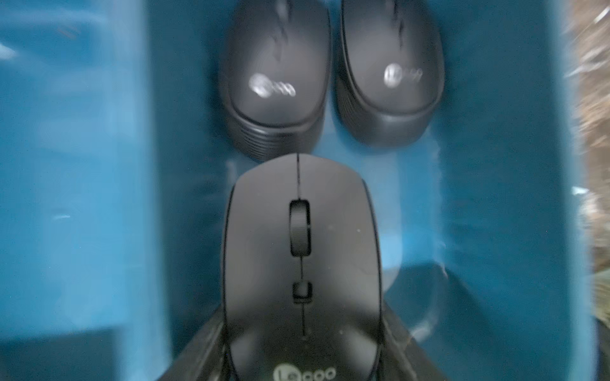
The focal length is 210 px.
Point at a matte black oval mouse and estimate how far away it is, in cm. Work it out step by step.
Location: (390, 78)
Endpoints: (339, 73), (444, 73)
Size in the image = 444 - 339 = 105 px
Real size: about 6.1 cm
Distance = focal length * real size / size in the image = 210 * 6.1 / 105 = 12.2 cm
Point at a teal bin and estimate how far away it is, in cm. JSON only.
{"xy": [496, 318], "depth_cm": 11.1}
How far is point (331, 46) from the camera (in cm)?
12.0
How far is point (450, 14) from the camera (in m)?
0.12
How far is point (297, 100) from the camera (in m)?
0.11
